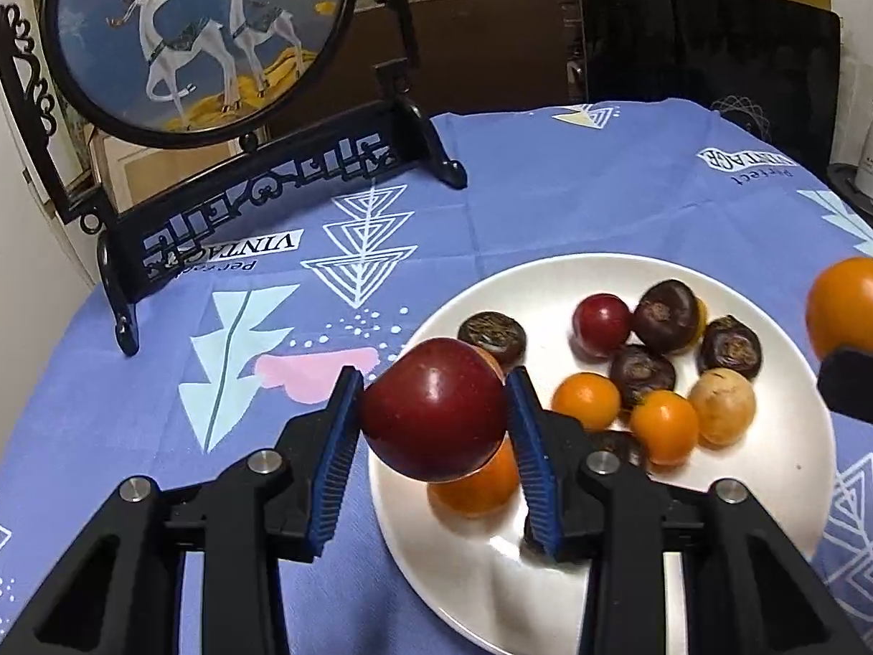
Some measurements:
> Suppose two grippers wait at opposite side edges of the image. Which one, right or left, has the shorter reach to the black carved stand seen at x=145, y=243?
Left
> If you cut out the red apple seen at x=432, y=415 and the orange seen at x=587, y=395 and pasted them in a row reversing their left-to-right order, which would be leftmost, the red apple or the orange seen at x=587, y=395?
The orange
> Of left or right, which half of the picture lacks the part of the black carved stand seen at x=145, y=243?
Right
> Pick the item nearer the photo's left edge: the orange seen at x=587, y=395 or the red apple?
The red apple
